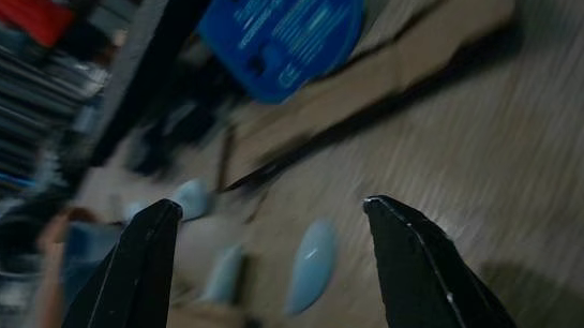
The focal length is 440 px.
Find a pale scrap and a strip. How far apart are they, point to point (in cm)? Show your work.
Pale scrap: pixel (311, 265), depth ~ 15.8 cm
Strip: pixel (402, 64), depth ~ 15.1 cm
Gap in the image plane ~ 7.7 cm
Depth gap = 15.8 - 15.1 = 0.7 cm
Straight-line distance = sqrt(gap in the image plane**2 + depth gap**2) = sqrt(7.7**2 + 0.7**2) = 7.7 cm
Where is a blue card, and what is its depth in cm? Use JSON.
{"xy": [284, 6], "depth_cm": 20.3}
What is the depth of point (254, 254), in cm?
19.3
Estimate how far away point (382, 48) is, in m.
0.162
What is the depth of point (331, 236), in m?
0.158
